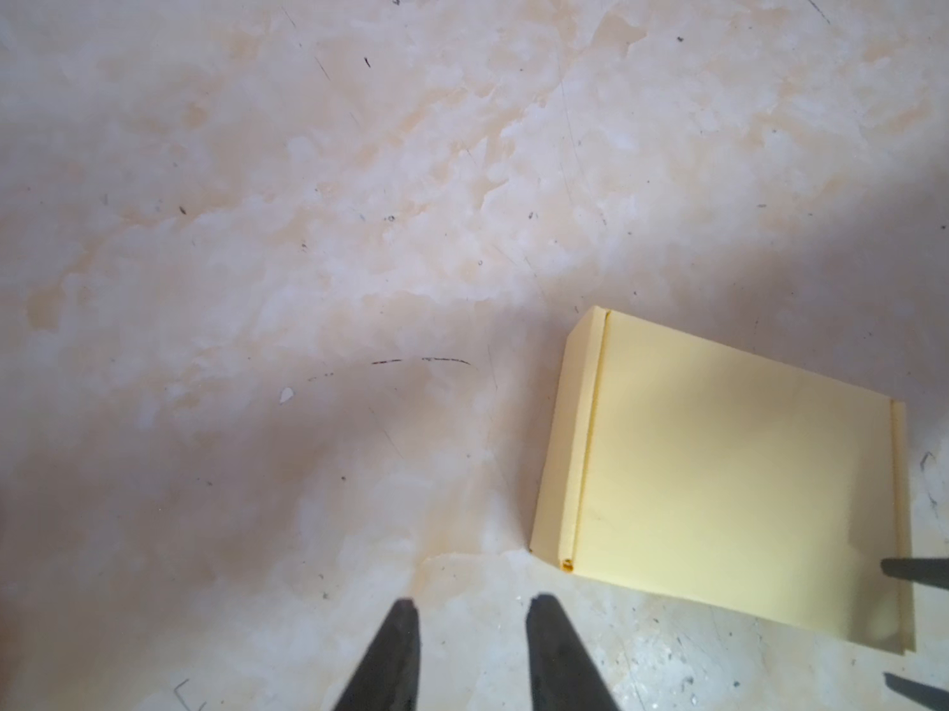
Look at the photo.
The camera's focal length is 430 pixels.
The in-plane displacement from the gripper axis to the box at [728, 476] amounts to 0.105 m right and 0.025 m down.
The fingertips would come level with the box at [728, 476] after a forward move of 0.078 m.
